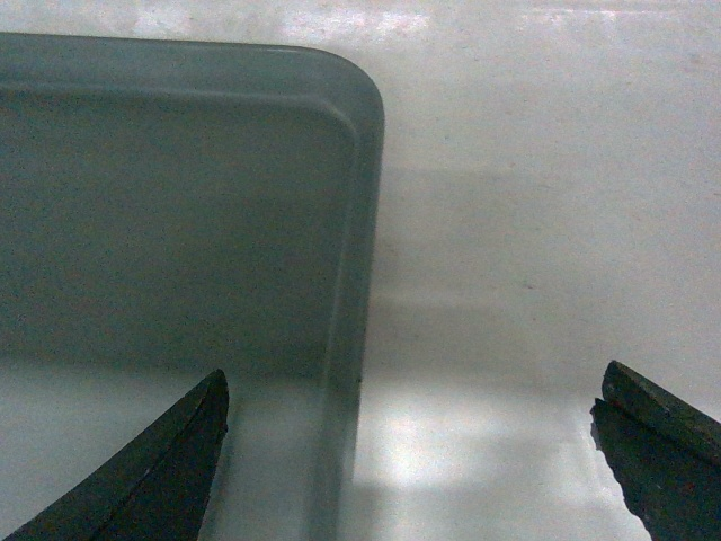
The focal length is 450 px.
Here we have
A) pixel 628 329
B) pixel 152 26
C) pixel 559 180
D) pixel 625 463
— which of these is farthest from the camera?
pixel 152 26

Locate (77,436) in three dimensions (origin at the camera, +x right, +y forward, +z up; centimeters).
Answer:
(-6.6, 10.1, -3.6)

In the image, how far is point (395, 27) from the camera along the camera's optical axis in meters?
0.188

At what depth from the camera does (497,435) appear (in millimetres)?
106

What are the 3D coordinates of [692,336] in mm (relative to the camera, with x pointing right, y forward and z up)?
(88, 121, -15)

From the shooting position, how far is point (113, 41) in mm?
164

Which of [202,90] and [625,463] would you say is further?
[202,90]

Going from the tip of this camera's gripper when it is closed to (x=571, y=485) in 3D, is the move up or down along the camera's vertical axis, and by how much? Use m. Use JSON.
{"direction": "down", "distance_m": 0.023}

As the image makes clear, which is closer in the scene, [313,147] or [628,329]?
[628,329]

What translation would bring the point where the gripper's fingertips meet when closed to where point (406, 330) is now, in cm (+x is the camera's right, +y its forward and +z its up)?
(0.1, 1.8, 0.9)

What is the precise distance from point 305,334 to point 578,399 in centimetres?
7.0

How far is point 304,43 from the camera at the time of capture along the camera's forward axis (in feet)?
0.600

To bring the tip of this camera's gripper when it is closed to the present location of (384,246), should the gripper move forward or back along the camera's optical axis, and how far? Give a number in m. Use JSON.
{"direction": "forward", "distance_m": 0.034}

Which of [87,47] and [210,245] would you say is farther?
[87,47]

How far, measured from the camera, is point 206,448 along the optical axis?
0.286 ft

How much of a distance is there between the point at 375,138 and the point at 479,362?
77mm

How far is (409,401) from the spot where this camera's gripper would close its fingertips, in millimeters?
10

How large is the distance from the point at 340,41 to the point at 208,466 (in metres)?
0.167

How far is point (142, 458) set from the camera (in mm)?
72

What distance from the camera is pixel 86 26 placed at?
19.2 centimetres

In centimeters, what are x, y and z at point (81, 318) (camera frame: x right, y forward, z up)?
(-7.6, 11.9, -1.0)

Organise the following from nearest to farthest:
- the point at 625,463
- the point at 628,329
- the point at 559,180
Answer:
the point at 625,463 < the point at 628,329 < the point at 559,180

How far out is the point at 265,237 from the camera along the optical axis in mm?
134

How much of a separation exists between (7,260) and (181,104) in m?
0.079

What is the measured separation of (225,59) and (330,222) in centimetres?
7.8

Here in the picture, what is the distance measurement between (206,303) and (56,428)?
0.143ft

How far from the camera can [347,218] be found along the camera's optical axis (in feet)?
0.444
